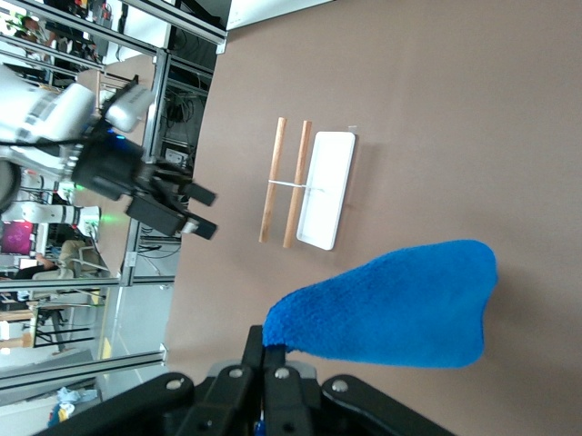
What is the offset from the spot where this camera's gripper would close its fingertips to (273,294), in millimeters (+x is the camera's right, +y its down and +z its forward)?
(-37, 121, 680)

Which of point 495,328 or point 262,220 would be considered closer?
point 495,328

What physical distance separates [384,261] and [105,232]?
2.232m

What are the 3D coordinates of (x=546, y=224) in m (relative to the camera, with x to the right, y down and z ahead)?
(0.323, 0.007, 0.446)

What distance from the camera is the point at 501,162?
491 millimetres

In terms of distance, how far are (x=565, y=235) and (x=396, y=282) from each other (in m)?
0.370

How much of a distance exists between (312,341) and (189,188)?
432mm

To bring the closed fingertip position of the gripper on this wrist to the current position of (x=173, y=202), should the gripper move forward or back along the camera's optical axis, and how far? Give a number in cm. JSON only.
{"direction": "forward", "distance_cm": 33.2}

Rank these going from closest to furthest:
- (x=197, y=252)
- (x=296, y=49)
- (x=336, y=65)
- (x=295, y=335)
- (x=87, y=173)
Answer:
(x=295, y=335), (x=87, y=173), (x=336, y=65), (x=296, y=49), (x=197, y=252)

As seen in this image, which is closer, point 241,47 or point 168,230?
point 168,230

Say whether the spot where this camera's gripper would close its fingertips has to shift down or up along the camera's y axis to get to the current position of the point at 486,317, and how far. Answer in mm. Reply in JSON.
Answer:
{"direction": "down", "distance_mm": 78}

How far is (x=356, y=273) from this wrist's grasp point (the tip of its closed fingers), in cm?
5.6

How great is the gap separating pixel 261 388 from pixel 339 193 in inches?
23.62

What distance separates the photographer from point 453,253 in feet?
0.802

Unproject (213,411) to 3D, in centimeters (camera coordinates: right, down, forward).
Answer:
(-2.1, 5.1, 9.3)

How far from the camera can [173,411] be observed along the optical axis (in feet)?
0.338

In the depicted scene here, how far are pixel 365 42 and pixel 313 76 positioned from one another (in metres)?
0.147

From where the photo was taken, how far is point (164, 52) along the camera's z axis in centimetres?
164.5

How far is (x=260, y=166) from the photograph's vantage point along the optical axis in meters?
0.925

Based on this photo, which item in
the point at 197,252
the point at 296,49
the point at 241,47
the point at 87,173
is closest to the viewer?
the point at 87,173

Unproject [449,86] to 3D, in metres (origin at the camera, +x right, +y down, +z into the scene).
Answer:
(0.249, -0.212, 0.556)

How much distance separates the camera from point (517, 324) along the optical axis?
460 mm

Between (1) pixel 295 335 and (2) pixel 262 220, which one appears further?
(2) pixel 262 220

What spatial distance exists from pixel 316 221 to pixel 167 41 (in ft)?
4.555

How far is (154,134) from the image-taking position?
1711 mm

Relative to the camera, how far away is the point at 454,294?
0.221 meters

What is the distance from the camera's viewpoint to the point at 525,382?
448 millimetres
